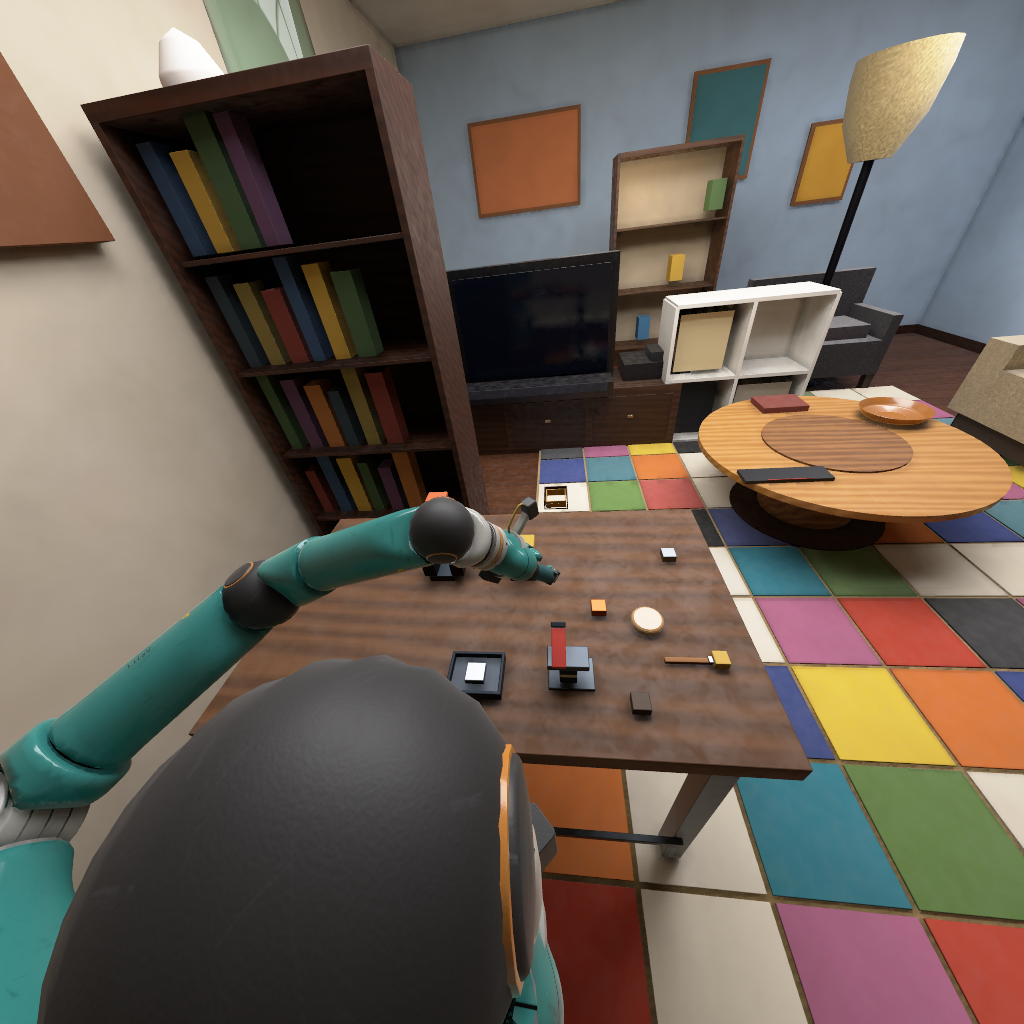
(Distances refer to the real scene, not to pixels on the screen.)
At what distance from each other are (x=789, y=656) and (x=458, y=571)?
1.407 m

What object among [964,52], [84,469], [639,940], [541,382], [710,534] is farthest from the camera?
[964,52]

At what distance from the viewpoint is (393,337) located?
166.3 centimetres

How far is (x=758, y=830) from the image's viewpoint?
1067 mm

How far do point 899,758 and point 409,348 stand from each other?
219.1 cm

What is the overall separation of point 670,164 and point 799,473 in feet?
9.137

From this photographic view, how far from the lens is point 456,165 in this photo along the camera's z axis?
12.297ft

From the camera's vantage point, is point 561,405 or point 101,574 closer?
point 101,574

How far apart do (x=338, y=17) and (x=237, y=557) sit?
139.41 inches

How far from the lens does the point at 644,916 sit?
0.960m

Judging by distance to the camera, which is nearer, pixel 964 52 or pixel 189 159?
pixel 189 159

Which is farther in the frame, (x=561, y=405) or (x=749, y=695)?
(x=561, y=405)

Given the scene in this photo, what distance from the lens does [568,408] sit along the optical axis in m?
2.736

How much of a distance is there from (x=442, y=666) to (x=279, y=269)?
142.5cm

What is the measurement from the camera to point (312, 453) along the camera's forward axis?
169.6 cm

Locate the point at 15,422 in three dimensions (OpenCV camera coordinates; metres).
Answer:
(-1.255, -0.226, 0.945)

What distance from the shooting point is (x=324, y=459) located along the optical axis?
1.749 meters

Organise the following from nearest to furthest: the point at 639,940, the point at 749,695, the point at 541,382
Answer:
the point at 749,695 → the point at 639,940 → the point at 541,382

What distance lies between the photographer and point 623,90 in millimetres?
3341

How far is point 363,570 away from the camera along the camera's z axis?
433mm

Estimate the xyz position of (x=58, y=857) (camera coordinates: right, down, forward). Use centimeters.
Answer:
(-47.5, 36.2, 39.2)

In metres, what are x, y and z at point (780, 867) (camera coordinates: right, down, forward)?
(0.721, 0.954, 1.004)

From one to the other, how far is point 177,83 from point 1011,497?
3906 mm
